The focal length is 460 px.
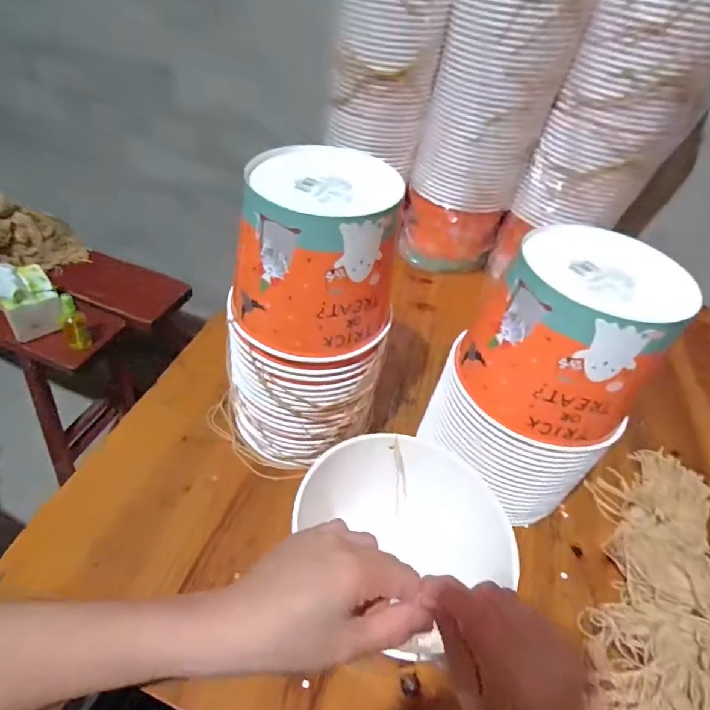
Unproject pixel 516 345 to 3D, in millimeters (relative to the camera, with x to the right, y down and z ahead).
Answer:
(128, -8, 390)

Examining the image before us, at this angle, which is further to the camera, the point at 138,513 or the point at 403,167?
the point at 403,167

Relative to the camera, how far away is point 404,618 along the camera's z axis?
28.6 cm

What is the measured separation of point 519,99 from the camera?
632mm

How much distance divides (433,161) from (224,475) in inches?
22.66

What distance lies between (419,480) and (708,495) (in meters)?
0.391

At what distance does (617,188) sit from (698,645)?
557mm

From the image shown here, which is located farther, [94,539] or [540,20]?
[540,20]

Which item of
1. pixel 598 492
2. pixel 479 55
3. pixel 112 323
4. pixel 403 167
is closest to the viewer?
pixel 598 492

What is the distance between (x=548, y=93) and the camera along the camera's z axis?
653 millimetres

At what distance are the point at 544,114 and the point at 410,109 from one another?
189mm

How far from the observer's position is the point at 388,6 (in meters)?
0.602

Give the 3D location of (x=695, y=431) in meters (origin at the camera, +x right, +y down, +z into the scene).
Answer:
(0.437, 0.098, 0.656)

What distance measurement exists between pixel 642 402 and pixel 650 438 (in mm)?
55

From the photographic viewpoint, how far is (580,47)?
621 millimetres

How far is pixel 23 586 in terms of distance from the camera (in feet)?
1.217

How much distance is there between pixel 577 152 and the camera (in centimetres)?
66.7

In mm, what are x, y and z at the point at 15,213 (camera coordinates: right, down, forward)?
(-746, -310, 913)

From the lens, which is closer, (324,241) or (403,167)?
(324,241)

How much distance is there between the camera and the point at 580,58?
2.057 feet

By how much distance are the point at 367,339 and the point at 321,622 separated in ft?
0.768

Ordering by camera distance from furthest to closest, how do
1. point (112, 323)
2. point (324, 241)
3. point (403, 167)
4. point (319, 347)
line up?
point (112, 323)
point (403, 167)
point (319, 347)
point (324, 241)

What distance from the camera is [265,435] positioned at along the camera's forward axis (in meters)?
0.498
